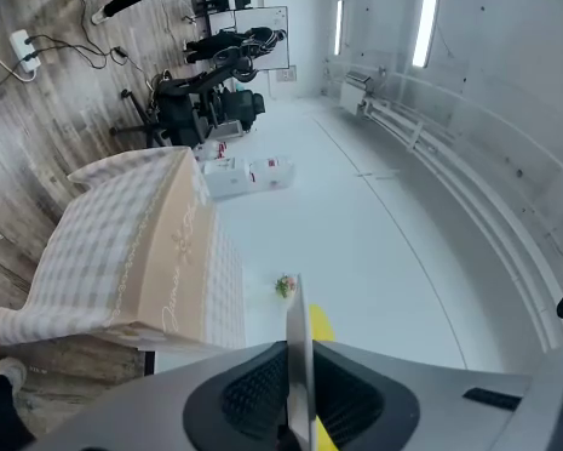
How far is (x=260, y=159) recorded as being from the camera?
1962 millimetres

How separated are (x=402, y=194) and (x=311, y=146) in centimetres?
152.5

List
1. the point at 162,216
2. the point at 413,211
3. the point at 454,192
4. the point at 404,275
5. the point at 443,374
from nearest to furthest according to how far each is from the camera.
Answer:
1. the point at 443,374
2. the point at 162,216
3. the point at 404,275
4. the point at 454,192
5. the point at 413,211

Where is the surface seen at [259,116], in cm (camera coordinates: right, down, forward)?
(-51.5, -251.2, 398.9)

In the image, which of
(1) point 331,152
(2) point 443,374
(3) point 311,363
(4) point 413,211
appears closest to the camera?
(2) point 443,374

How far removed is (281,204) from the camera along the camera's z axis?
1.823m

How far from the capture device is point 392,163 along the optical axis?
239.1 cm

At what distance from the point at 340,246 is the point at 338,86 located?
497.0 cm

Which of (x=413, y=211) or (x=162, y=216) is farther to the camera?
(x=413, y=211)

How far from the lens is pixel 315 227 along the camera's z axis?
1.585 metres

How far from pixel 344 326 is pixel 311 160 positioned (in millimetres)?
2078

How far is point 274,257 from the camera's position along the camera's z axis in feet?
4.555

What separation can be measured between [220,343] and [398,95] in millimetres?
4208

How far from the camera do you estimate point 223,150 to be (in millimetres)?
2360

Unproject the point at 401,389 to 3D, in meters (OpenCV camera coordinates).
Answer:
(0.042, 0.057, 0.041)

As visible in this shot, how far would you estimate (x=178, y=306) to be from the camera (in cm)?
39.1

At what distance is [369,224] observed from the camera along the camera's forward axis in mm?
1571

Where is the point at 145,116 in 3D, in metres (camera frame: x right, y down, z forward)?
(-1.146, -0.952, 1.276)

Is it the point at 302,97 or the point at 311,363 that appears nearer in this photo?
the point at 311,363

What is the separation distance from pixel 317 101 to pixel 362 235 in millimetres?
5098

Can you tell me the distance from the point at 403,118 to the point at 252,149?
2.179 m

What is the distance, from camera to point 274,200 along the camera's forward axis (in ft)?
6.134

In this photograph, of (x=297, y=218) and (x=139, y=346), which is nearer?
(x=139, y=346)
